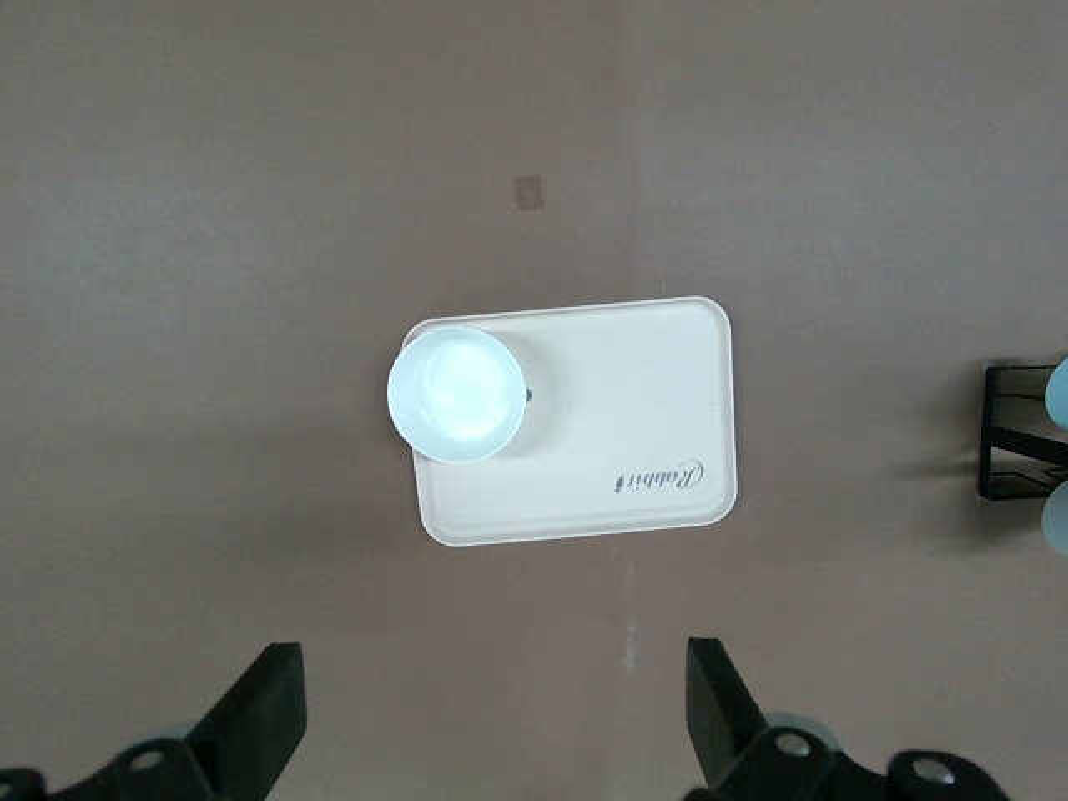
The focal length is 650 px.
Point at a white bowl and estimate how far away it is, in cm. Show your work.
Pixel: (453, 392)
Edge pixels: (387, 394), (526, 394)
Apparent size = 526 − 387 = 139 px
Real size ≈ 12.1 cm
Depth = focal length × real size / apparent size = 650 × 12.1 / 139 = 56.6 cm
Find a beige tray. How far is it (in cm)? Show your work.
Pixel: (634, 418)
Edge pixels: (564, 309), (583, 534)
Apparent size = √((583 − 564)² + (534 − 309)²) = 226 px
Real size ≈ 21.7 cm
Depth = focal length × real size / apparent size = 650 × 21.7 / 226 = 62.4 cm
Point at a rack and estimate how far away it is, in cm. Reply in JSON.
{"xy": [1003, 439], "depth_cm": 60.0}
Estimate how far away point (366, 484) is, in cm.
62.3
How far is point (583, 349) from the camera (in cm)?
60.5
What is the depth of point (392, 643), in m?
0.648
